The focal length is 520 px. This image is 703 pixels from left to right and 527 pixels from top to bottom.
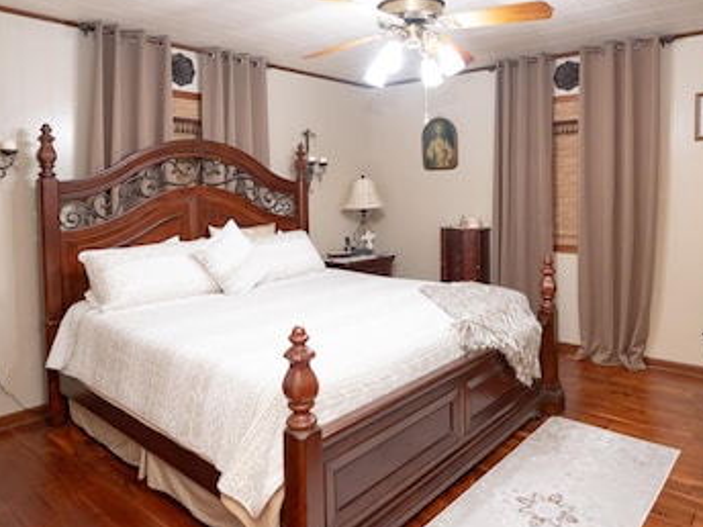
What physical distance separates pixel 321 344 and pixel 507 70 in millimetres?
3323

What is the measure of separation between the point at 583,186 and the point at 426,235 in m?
1.69

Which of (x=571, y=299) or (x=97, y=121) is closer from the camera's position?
(x=97, y=121)

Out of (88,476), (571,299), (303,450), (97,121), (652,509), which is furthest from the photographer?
(571,299)

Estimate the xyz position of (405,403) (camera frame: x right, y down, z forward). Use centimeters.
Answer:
(24, 58, 229)

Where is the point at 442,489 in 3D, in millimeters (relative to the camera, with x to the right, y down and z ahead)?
(429, 1026, 2530)

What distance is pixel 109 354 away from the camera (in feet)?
9.32

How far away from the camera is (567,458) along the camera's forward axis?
289 centimetres

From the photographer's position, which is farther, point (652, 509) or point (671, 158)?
point (671, 158)

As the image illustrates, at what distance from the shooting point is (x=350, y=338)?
8.06 ft

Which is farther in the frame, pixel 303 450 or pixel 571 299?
pixel 571 299

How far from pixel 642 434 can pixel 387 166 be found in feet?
11.4

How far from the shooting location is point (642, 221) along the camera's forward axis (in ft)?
13.0

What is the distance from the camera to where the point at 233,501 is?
2036 millimetres

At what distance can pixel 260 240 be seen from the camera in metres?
4.06

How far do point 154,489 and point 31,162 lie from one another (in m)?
2.15

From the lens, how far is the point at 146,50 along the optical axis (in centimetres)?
363

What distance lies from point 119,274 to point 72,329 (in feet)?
1.39

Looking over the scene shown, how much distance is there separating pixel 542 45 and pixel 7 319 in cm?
429

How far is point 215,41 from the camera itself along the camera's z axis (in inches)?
153

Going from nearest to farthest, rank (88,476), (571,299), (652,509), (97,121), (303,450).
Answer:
(303,450)
(652,509)
(88,476)
(97,121)
(571,299)

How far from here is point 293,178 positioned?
4.95 meters

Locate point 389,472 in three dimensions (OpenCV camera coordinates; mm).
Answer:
(166, 861, 2295)
